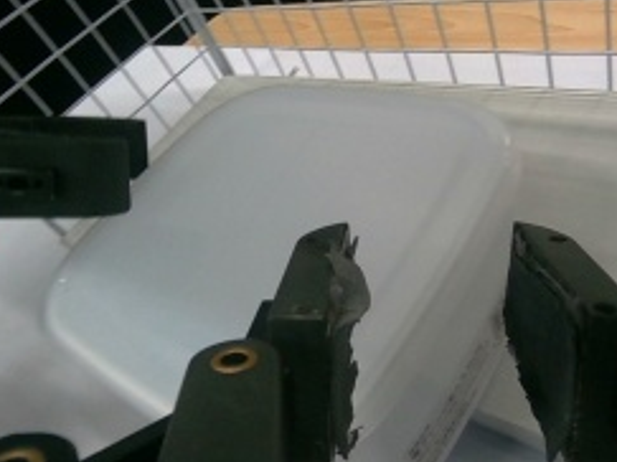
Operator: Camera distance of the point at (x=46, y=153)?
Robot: Maybe 187mm.
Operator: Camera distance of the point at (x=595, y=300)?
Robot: Maybe 70mm.
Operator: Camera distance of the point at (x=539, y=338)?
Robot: Maybe 83mm.
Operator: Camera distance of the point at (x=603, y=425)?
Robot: Maybe 71mm.
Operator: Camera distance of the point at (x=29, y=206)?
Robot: Maybe 190mm.
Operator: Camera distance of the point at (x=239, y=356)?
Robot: Maybe 69mm.
